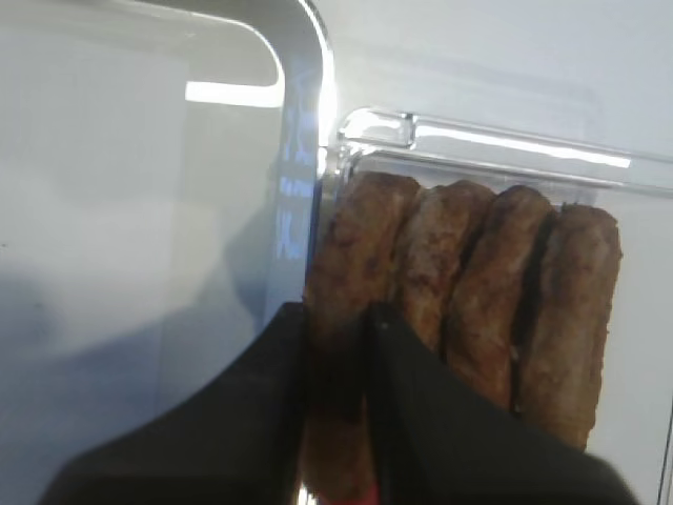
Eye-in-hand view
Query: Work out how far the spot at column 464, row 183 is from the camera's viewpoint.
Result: 6 in
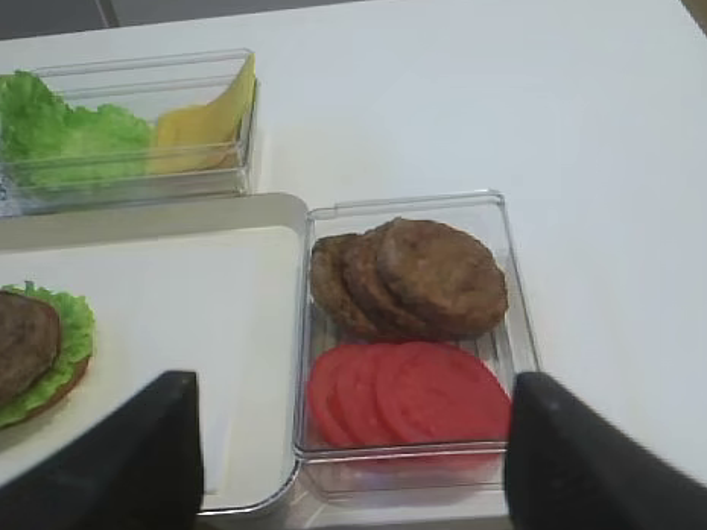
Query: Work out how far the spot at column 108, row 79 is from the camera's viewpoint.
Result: 27 in
